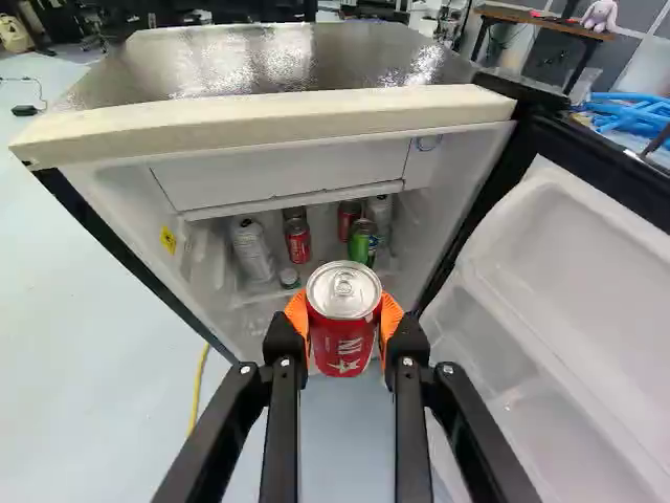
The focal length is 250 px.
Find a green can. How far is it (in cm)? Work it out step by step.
Position in the image: (363, 240)
Edges: (349, 239), (377, 244)
Size in the image = √((377 - 349)² + (244 - 239)²) = 28 px
True size ≈ 6.1 cm
Depth = focal length · true size / size in the image = 250 · 6.1 / 28 = 54.5 cm
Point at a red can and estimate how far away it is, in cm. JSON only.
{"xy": [296, 230], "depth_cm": 54.2}
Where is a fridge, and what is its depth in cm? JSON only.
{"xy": [527, 254], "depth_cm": 28.1}
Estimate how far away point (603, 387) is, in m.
0.24
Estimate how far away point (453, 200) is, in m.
0.37
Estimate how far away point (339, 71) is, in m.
0.28
